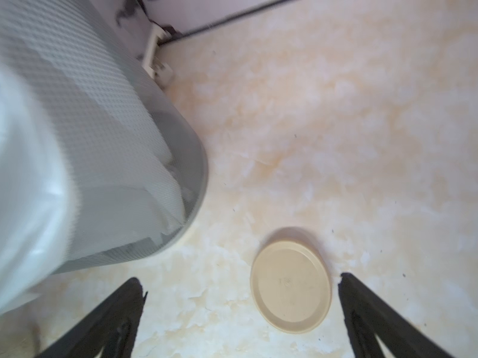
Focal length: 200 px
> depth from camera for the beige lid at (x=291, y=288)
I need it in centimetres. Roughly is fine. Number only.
21
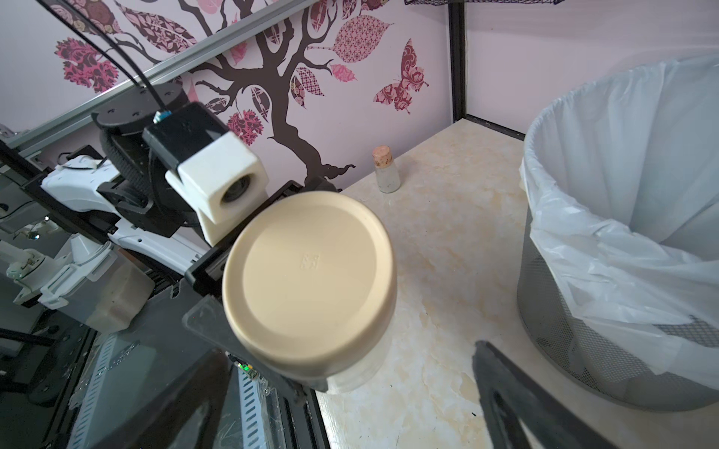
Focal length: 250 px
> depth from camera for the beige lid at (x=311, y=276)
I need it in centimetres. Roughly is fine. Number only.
11
